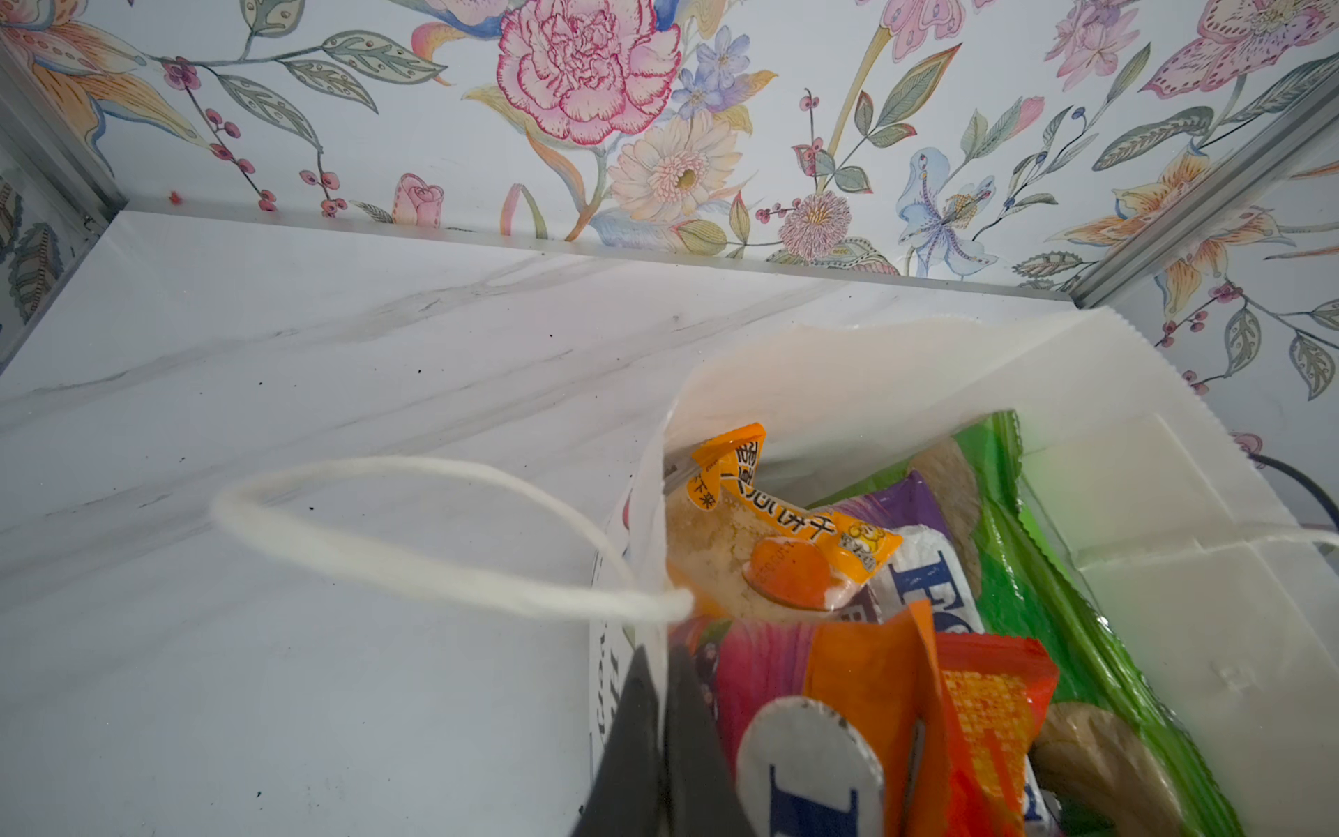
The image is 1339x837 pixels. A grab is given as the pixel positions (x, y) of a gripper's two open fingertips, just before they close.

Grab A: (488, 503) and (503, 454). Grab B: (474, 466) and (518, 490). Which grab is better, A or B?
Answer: A

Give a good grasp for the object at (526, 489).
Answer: [[487, 517], [511, 445]]

